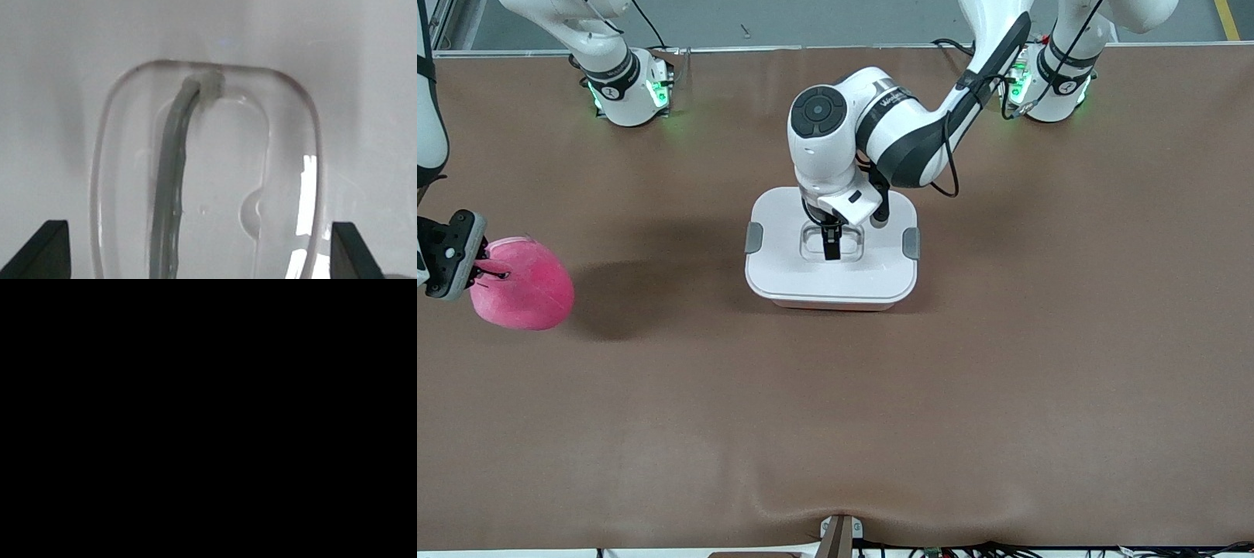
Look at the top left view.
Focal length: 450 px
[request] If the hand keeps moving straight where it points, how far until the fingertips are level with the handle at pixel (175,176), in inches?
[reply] That'd be 0.8 in.
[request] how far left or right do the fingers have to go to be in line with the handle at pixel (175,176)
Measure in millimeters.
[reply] Best guess: 11 mm left.
